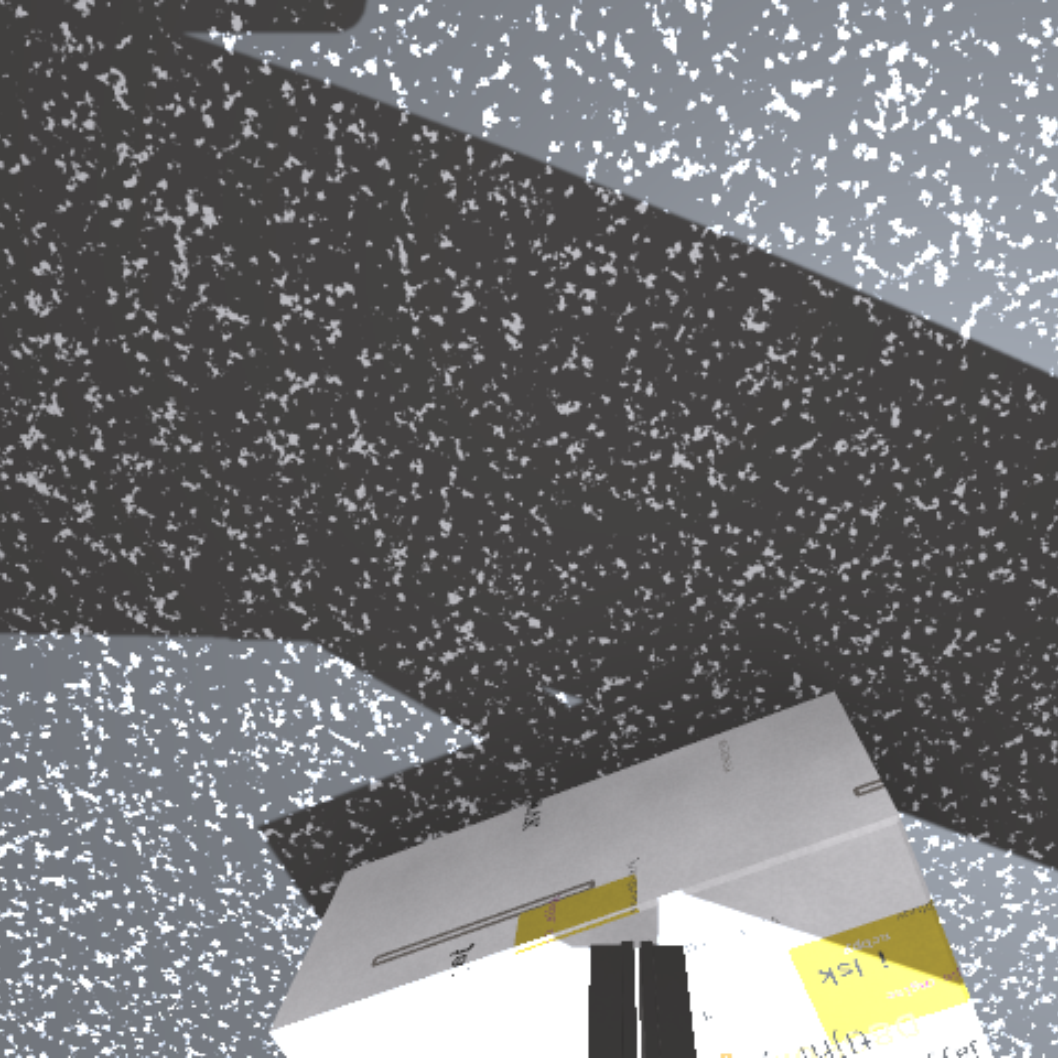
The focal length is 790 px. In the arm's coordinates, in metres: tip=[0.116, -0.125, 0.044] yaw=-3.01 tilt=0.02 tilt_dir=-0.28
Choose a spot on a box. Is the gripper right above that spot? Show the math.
Box: at (660, 862)
Where the gripper would land: (635, 933)
Gap right in the picture ≈ 0.004 m
Gap up in the picture ≈ 0.008 m
Picture right, in the arm's axes = (cos(yaw), sin(yaw)) = (cos(-3.01), sin(-3.01)) = (-0.991, -0.131)
Picture up, in the arm's axes = (-sin(yaw), cos(yaw)) = (0.131, -0.991)
Move = gap right · picture right + gap up · picture up = 0.004 · (-0.991, -0.131) + 0.008 · (0.131, -0.991) = (-0.003, -0.008) m
Target = tip + move = (0.116, -0.125) + (-0.003, -0.008) = (0.113, -0.133) m
Length of the move = √((-0.003)² + (-0.008)²) = 0.009 m
Lined up (within 0.02 m)? 0.009 < 0.02, so yes
